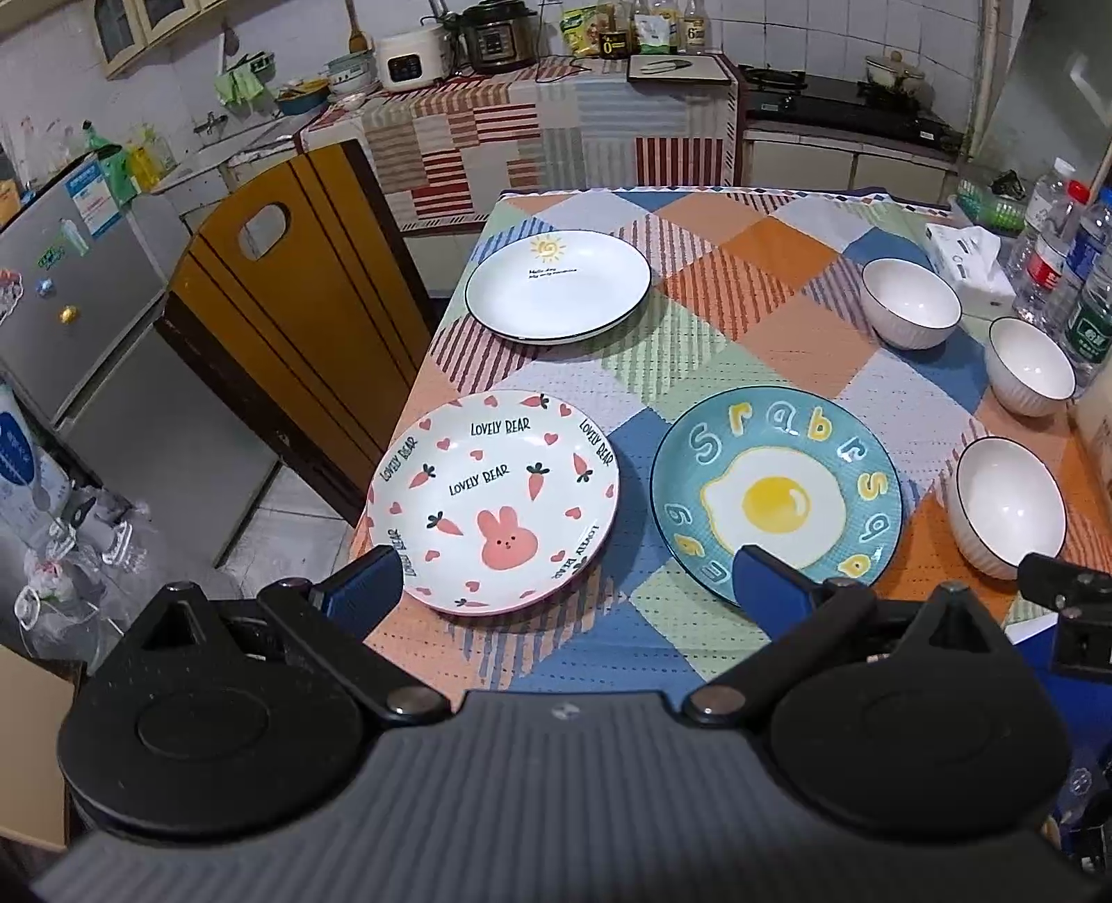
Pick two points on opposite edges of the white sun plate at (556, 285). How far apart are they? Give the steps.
Real span ≈ 20.3 cm
Edges: (465, 287), (650, 287)
Span in the image = 650 − 465 = 185 px
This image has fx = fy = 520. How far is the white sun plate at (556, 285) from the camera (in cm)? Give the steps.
Distance from the camera = focal length × real span / span in the image = 520 × 20.3 / 185 = 57.1 cm
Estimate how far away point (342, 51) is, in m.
1.430
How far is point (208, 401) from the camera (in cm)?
120.0
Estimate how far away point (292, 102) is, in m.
1.413
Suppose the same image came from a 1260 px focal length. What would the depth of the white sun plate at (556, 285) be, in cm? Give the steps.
Distance from the camera = focal length × real span / span in the image = 1260 × 20.3 / 185 = 138.3 cm
